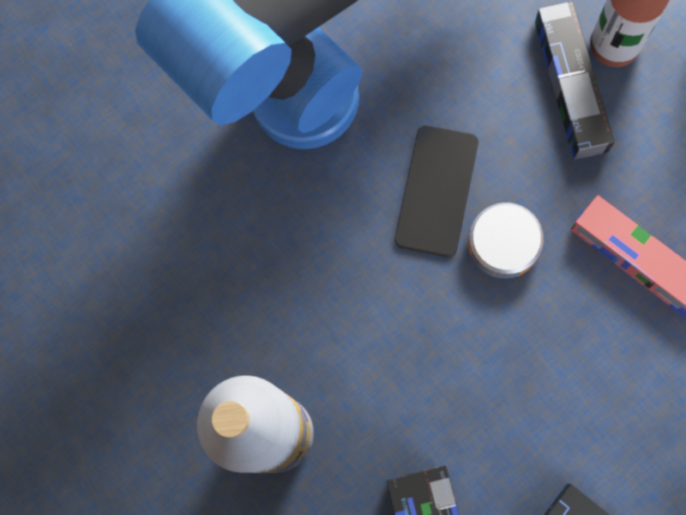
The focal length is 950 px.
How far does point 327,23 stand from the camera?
1.22 metres

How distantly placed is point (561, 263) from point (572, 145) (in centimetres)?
14.3

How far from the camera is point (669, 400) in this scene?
1091 millimetres

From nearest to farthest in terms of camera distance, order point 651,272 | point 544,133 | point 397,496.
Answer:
1. point 397,496
2. point 651,272
3. point 544,133

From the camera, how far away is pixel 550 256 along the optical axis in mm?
1135

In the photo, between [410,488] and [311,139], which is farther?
[311,139]

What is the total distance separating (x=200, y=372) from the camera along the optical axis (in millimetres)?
1128

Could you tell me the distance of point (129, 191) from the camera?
1.18 meters

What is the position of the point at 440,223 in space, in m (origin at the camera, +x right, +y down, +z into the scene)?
(0.117, -0.041, 1.143)

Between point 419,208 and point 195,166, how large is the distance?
283mm

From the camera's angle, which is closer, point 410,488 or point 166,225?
point 410,488

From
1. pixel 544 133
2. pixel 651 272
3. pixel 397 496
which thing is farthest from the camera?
pixel 544 133

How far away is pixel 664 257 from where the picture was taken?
109.0 cm

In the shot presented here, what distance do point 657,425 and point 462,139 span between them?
0.40m

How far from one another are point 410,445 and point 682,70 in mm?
567

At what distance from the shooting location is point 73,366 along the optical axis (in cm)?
113.9

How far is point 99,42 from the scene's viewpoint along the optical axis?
123.0cm

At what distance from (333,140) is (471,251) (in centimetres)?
22.0

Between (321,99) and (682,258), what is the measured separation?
449 mm

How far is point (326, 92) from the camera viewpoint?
106.5cm

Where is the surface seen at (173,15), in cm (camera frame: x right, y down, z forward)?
(-15.5, -22.1, 87.2)

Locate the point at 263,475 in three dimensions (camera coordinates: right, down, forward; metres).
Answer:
(-0.091, 0.251, 1.098)
